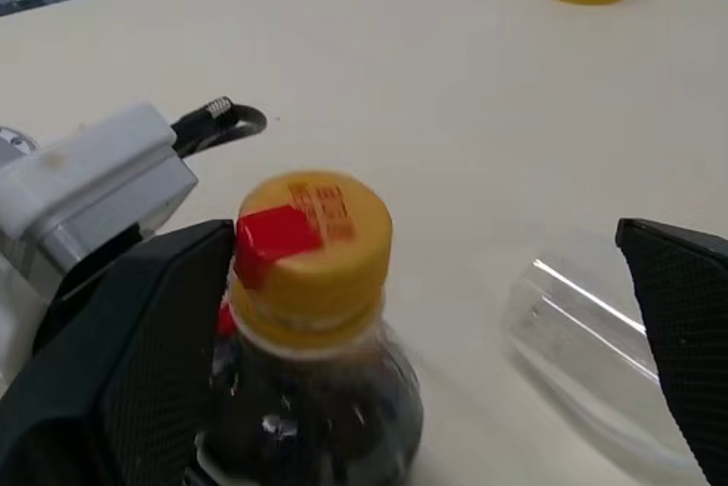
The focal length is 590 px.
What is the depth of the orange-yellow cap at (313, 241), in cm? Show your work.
Physical size ~ 3.4 cm
Edge pixels: (303, 348), (320, 172)
Apparent size = sqrt((320 - 303)**2 + (348 - 172)**2) = 177 px
Distance = focal length * physical size / apparent size = 590 * 3.4 / 177 = 11.3 cm
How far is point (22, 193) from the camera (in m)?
0.123
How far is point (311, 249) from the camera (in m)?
0.102
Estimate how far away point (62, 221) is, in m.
0.125
